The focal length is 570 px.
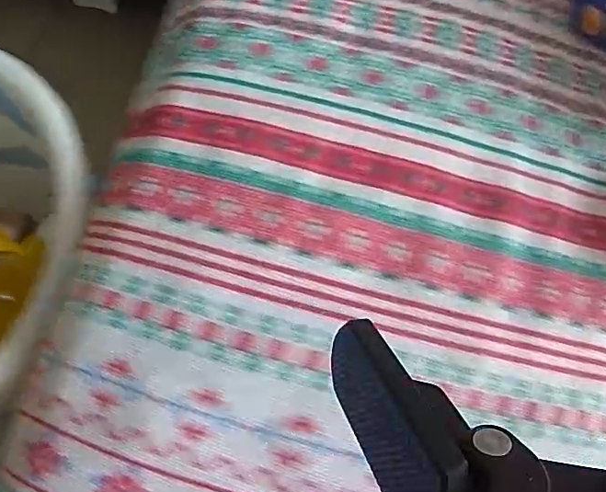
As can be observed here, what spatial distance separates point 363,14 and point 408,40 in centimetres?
2.1

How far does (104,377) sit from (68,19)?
56.4 cm

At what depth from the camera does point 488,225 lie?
19.4 centimetres

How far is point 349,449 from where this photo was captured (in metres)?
0.17

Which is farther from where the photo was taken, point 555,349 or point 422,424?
point 555,349

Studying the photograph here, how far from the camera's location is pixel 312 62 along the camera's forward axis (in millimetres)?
207

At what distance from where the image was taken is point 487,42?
21.8 cm

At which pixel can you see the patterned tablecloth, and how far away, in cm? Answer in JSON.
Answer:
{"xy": [337, 178], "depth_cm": 19.3}

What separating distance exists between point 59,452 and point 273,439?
6.6cm

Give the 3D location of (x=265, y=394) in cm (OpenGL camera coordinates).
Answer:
(-1.0, -4.5, -16.9)

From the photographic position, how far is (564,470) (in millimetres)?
80

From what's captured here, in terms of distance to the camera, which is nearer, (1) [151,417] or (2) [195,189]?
(1) [151,417]

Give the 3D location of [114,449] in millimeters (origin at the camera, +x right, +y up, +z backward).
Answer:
(-54, -63, -159)

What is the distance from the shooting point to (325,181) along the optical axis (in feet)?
0.63

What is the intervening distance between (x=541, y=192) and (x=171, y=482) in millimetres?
160

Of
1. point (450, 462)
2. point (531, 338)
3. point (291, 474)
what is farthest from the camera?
point (531, 338)

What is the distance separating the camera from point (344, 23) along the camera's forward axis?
8.43 inches

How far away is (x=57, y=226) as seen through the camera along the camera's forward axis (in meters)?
0.20
